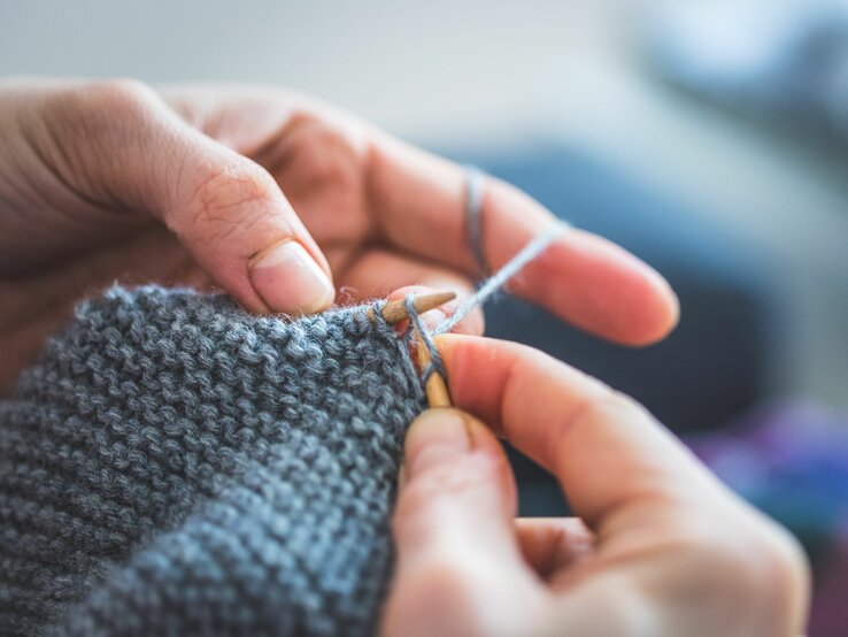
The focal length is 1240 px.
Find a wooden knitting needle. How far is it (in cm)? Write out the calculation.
Location: (422, 348)
Edges: (405, 299), (441, 406)
Span in pixels = √((441 − 405)² + (406 − 299)²) = 113 px
Actual span ≈ 2.1 cm
Depth = focal length × actual span / span in pixels = 1240 × 2.1 / 113 = 23.0 cm
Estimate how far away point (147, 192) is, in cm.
26.9
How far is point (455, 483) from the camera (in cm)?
21.2
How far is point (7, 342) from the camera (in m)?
0.31
